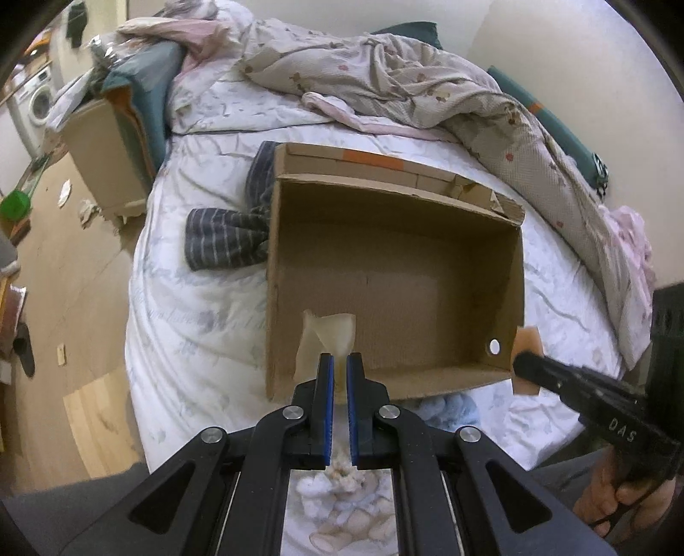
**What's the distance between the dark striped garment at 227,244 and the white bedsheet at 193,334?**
4.7 inches

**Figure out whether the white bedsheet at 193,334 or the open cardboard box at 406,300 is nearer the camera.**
the white bedsheet

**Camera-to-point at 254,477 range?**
2.0 inches

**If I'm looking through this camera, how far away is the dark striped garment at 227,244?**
12.3 inches

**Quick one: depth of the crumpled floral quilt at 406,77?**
21.3 inches

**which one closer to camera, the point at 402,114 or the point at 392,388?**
the point at 392,388

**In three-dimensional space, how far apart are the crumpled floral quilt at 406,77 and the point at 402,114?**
5.4 inches

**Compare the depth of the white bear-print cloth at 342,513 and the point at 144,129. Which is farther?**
the point at 144,129

